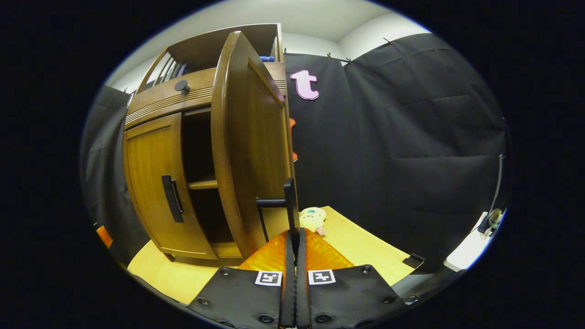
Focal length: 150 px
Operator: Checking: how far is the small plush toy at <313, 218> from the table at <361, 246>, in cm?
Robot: 32.2 cm
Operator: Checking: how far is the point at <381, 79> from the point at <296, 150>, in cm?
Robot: 88.5 cm
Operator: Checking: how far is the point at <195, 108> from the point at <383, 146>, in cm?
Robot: 101.3 cm
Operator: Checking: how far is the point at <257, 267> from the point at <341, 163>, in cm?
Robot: 102.8 cm
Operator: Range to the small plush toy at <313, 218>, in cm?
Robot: 75.8 cm
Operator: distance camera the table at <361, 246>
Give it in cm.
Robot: 51.1 cm
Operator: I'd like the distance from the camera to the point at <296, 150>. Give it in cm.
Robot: 96.7 cm
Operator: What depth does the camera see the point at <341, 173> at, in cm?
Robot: 103.0 cm
